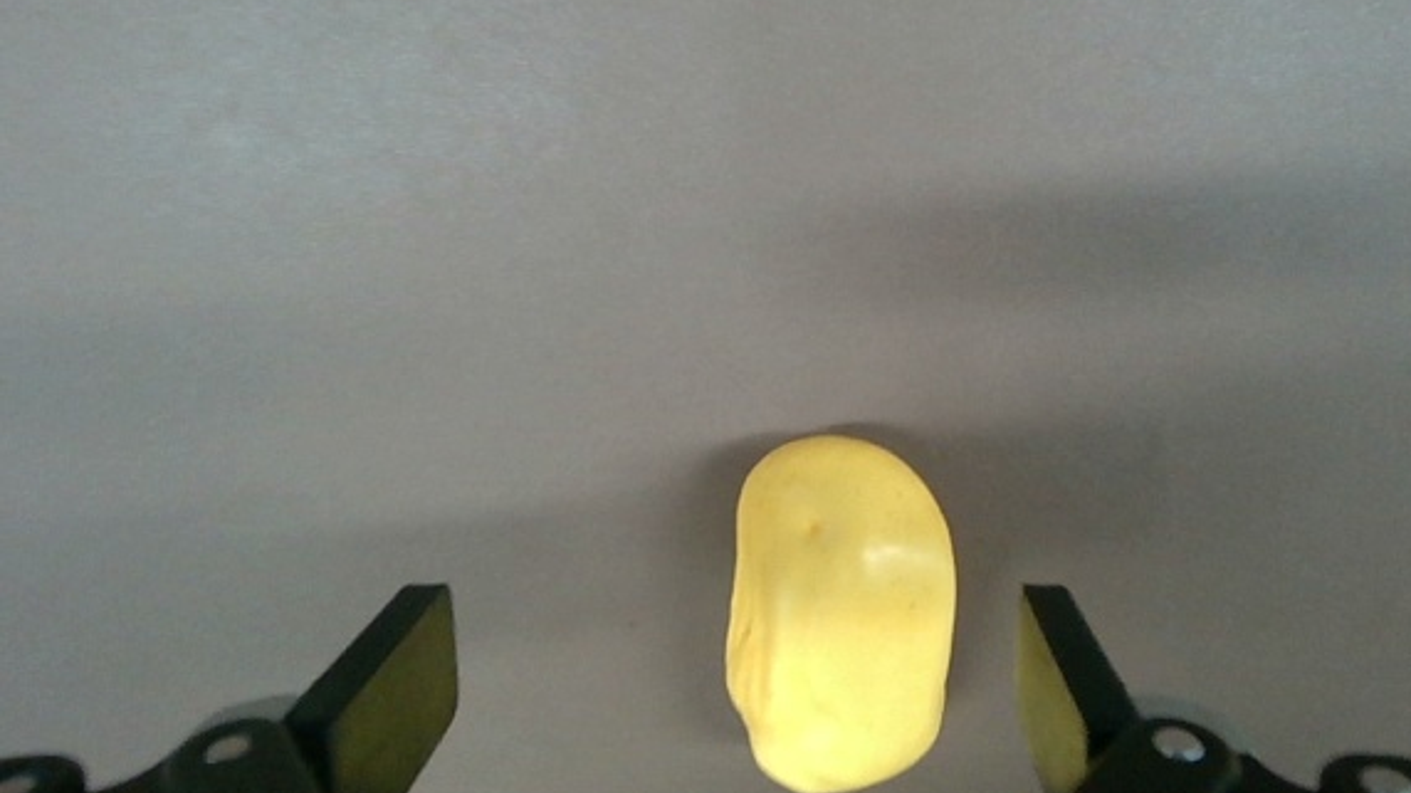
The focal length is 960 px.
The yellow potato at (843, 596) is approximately 5.5 centimetres in width.
